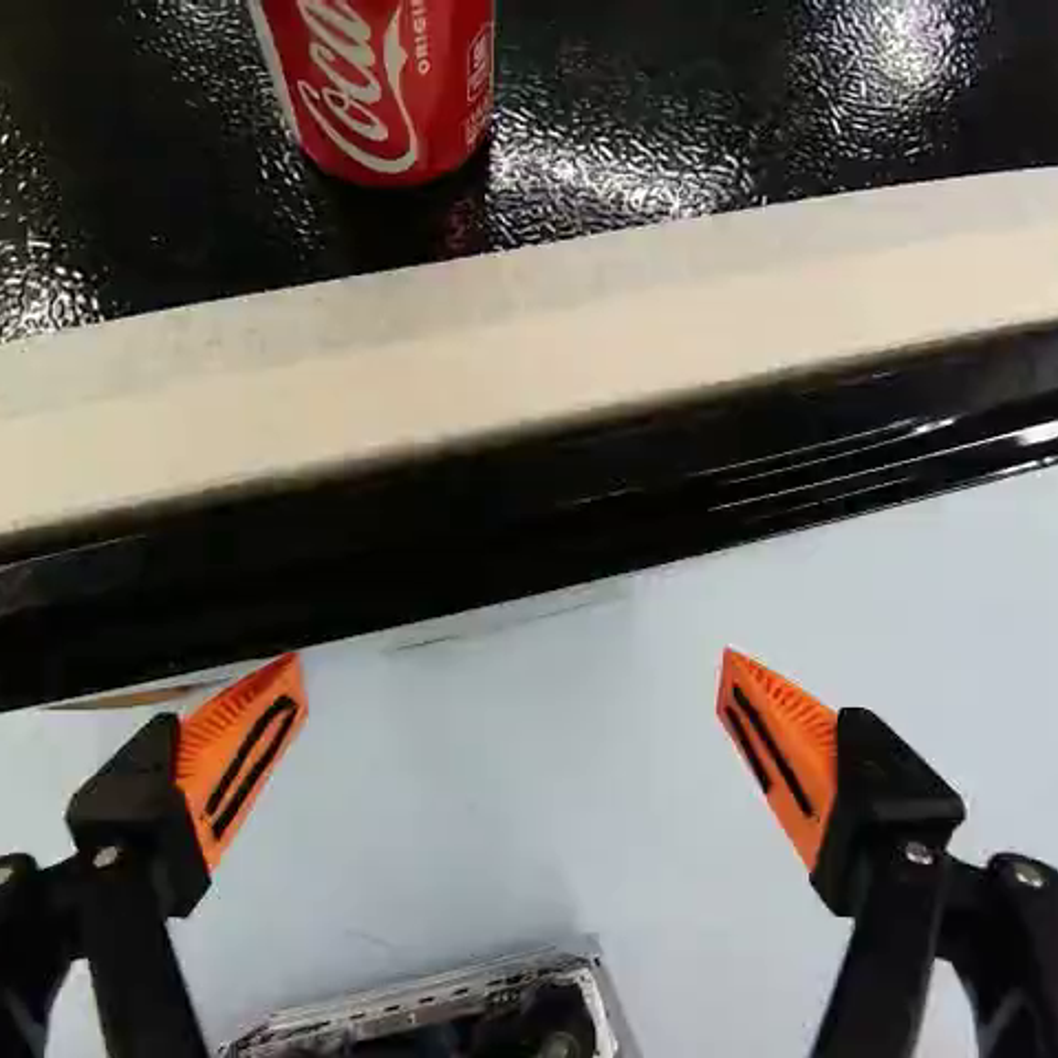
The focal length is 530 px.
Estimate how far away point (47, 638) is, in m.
0.131
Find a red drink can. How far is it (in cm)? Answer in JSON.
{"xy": [384, 82], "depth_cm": 12.3}
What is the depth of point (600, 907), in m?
0.851
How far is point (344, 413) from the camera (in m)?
0.135
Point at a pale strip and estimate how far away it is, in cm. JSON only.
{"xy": [236, 395], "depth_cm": 13.4}
